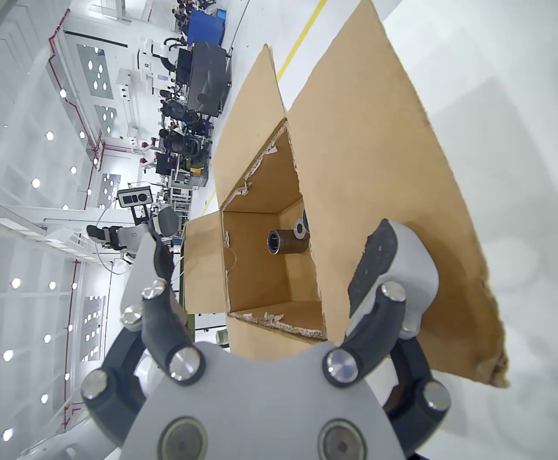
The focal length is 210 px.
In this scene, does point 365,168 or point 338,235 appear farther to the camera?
point 338,235

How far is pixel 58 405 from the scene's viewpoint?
15.450 feet

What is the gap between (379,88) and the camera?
0.412 ft

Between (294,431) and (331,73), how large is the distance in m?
0.211

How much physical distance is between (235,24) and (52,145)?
5.223 meters

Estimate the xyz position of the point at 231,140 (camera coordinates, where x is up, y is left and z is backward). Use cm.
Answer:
(15.0, 7.3, -38.0)

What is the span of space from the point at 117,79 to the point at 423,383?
7.469 m

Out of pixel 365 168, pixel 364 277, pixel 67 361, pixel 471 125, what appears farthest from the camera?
pixel 67 361

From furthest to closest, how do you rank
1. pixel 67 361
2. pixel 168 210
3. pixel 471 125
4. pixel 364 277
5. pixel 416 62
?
pixel 67 361 → pixel 168 210 → pixel 416 62 → pixel 471 125 → pixel 364 277

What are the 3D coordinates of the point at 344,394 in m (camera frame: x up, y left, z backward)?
(-0.043, -0.018, -0.049)

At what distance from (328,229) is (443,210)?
3.46 inches

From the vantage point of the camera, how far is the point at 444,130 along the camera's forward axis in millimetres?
225

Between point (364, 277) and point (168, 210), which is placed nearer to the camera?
point (364, 277)

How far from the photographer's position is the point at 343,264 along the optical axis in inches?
6.36

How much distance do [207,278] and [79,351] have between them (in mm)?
8183

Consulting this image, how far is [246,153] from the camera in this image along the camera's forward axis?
331mm

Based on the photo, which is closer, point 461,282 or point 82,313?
point 461,282

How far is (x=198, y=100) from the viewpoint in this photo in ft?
12.100

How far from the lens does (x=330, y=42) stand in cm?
131.1

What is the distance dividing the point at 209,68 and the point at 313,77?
4.395m

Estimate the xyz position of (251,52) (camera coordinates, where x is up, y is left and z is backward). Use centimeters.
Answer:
(229.9, 25.4, -268.9)

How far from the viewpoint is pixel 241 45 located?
308.5 cm

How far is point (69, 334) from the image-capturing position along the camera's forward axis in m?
5.535
